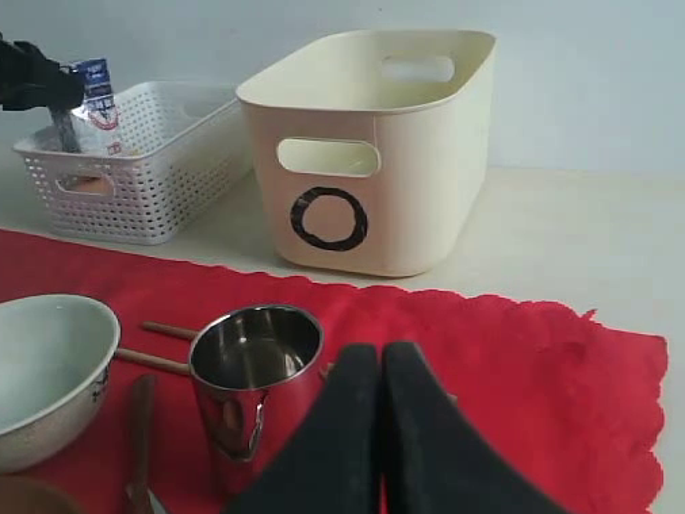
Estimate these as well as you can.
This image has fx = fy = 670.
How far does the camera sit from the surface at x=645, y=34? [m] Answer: The distance from the camera to the surface at x=645, y=34 is 0.589 meters.
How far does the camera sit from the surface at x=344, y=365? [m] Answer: The distance from the camera to the surface at x=344, y=365 is 0.107 meters.
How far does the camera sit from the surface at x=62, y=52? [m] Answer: The distance from the camera to the surface at x=62, y=52 is 0.830 meters.
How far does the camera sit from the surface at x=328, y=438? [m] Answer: The distance from the camera to the surface at x=328, y=438 is 0.086 meters.
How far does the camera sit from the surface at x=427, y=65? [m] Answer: The distance from the camera to the surface at x=427, y=65 is 0.656 meters.
